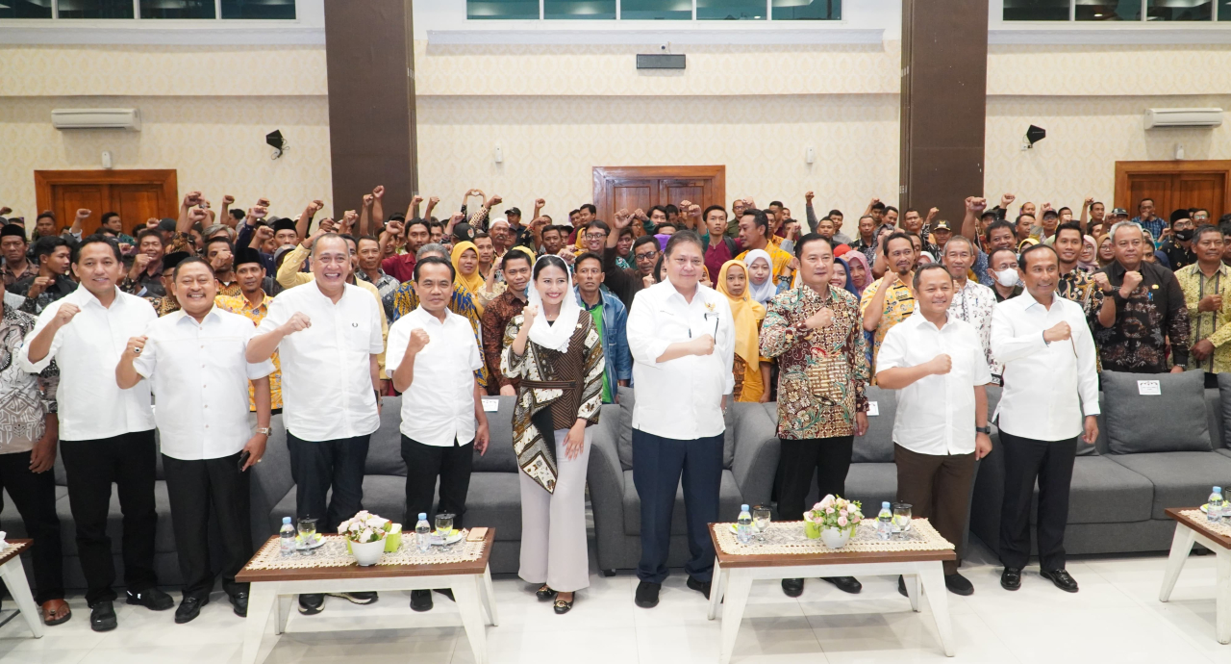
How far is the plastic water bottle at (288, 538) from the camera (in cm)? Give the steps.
Opposite edges: (288, 516), (288, 556)
Physical size: about 15.3 cm
Size in pixels = 556 - 516 = 40 px
Focal length: about 850 px
Distance = focal length * physical size / size in pixels = 850 * 15.3 / 40 = 325.1 cm
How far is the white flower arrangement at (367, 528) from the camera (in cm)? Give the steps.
Opposite edges: (337, 527), (389, 527)
Physical size: about 19.4 cm
Size in pixels = 389 - 337 = 52 px
Distance = focal length * physical size / size in pixels = 850 * 19.4 / 52 = 317.1 cm
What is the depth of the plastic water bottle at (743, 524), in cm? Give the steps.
Opposite edges: (744, 504), (744, 544)
Physical size: about 15.9 cm
Size in pixels = 544 - 504 = 40 px
Distance = focal length * physical size / size in pixels = 850 * 15.9 / 40 = 337.9 cm
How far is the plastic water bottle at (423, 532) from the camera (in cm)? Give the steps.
Opposite edges: (421, 512), (425, 552)
Physical size: about 15.7 cm
Size in pixels = sqrt((425 - 421)^2 + (552 - 512)^2) = 40 px
Distance = focal length * physical size / size in pixels = 850 * 15.7 / 40 = 333.6 cm
